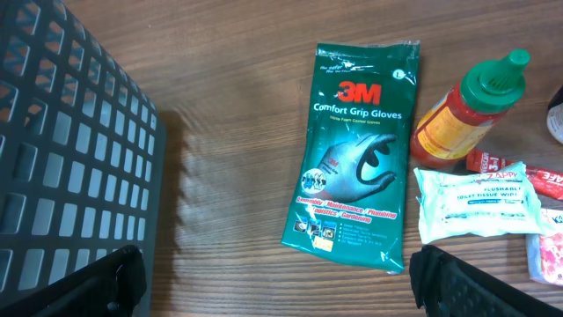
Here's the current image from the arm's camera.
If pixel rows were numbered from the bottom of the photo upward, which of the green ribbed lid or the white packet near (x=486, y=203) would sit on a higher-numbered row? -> the green ribbed lid
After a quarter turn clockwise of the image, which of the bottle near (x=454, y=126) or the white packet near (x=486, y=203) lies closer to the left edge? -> the white packet
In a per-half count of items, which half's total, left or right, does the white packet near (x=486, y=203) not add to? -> left
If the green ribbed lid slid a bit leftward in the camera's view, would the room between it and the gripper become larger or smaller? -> smaller
